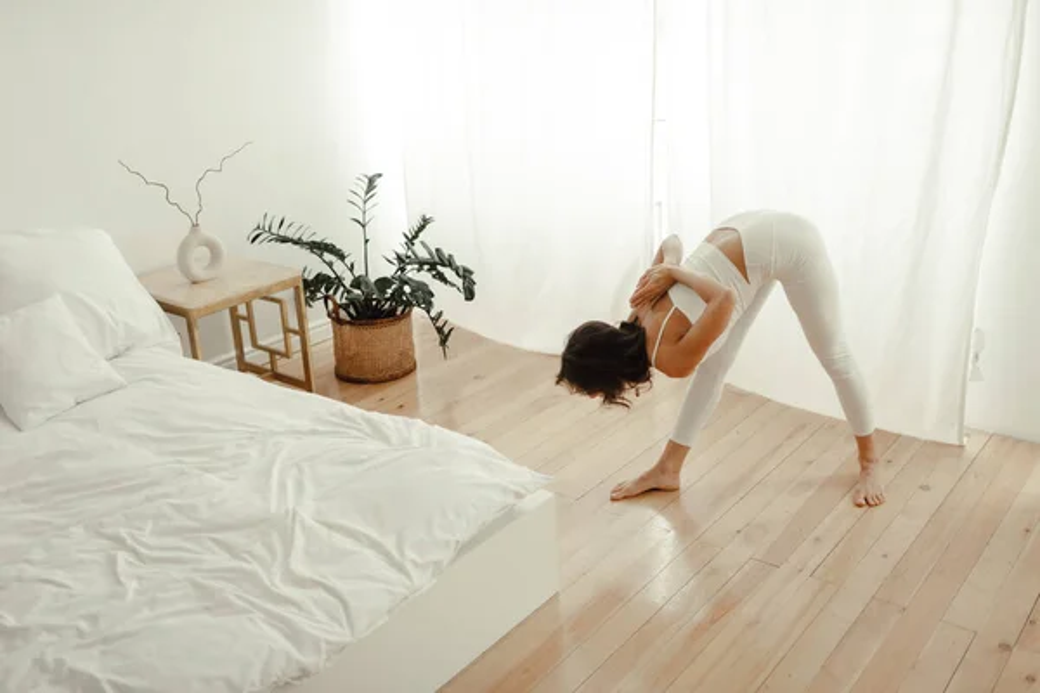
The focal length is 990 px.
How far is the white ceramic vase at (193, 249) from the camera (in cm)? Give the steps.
Endpoints: (213, 236), (184, 277)
Actual size ≈ 18.0 cm
Size in pixels = √((213 - 184)² + (277 - 236)²) = 50 px
Depth = focal length × actual size / size in pixels = 990 × 18.0 / 50 = 356.4 cm
